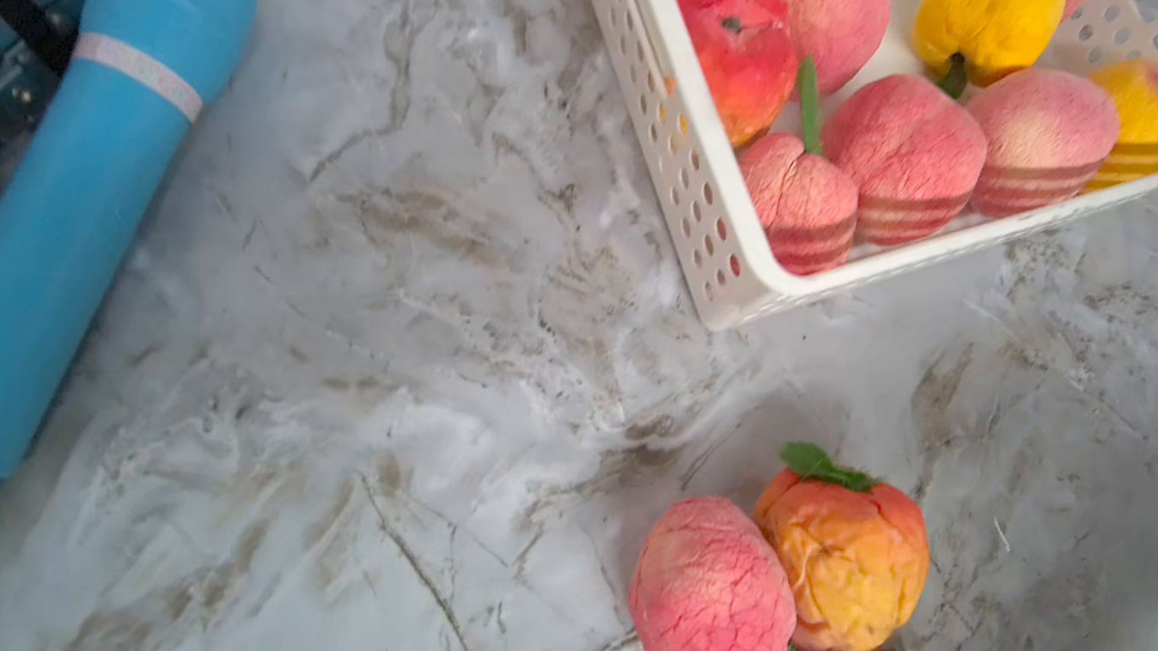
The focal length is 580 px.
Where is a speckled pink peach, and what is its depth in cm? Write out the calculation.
Pixel: (710, 598)
Edges: (632, 618), (783, 569)
Apparent size = sqrt((783 - 632)^2 + (618 - 569)^2) = 159 px
Physical size ≈ 5.5 cm
Distance = focal length * physical size / apparent size = 580 * 5.5 / 159 = 20.1 cm
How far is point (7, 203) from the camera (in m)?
0.185
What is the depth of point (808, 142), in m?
0.255
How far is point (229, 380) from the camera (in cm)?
22.0
